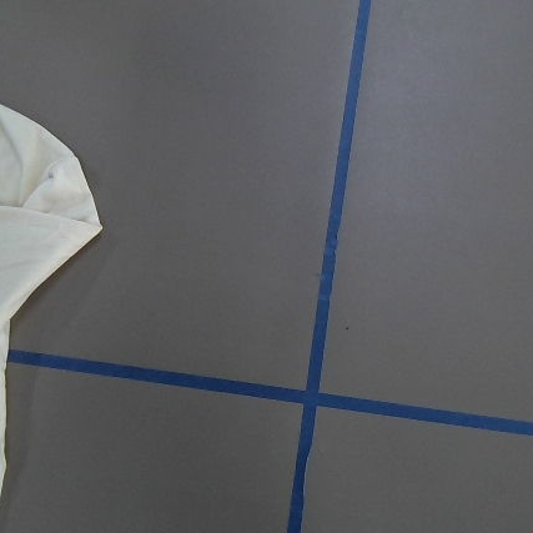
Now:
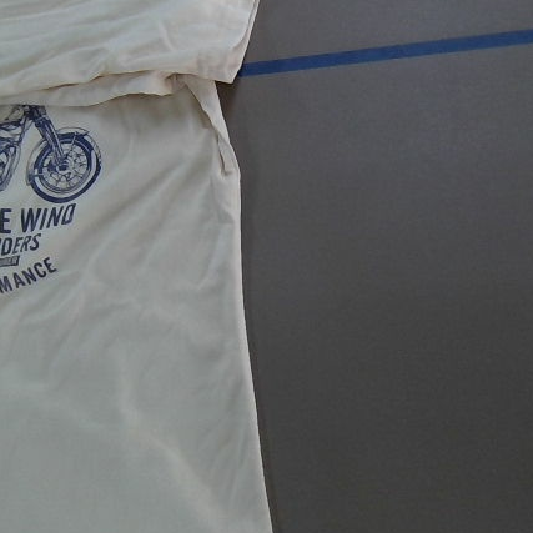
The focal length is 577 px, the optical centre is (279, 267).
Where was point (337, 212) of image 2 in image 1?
[78, 520]
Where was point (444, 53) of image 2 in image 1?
[205, 391]
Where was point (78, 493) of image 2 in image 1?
out of view
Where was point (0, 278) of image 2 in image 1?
out of view
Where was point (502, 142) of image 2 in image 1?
[226, 489]
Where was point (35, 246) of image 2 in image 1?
out of view
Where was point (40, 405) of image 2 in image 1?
out of view
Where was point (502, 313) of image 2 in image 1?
out of view
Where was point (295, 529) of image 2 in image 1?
out of view
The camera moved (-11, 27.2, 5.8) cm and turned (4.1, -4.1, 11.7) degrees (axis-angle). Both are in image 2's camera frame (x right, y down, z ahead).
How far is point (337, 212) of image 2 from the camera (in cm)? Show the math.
Match in image 1: (78, 520)
Lens distortion: small
With the camera's turn undone = (78, 520) rotated by (-4.1, 4.1, -11.7) degrees = (177, 598)
Disparity in y = 598 − 212 = 386 px
Pixels from centre = 598 − 267 = 331 px
Depth = (focal length × move down − pixels from centre × move ahead) ÷ disparity = (577 × 27.2 − 331 × 5.8) ÷ 386 = (15694.4 − 1919.8) ÷ 386 = 13774.6 ÷ 386 = 35.7 cm
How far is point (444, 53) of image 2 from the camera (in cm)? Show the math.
Match in image 1: (205, 391)
Lens distortion: small
With the camera's turn undone = (205, 391) rotated by (-4.1, 4.1, -11.7) degrees = (277, 442)
Disparity in y = 442 − 53 = 389 px
Pixels from centre = 442 − 267 = 175 px
Depth = (focal length × move down − pixels from centre × move ahead) ÷ disparity = (577 × 27.2 − 175 × 5.8) ÷ 389 = (15694.4 − 1015) ÷ 389 = 14679.4 ÷ 389 = 37.7 cm
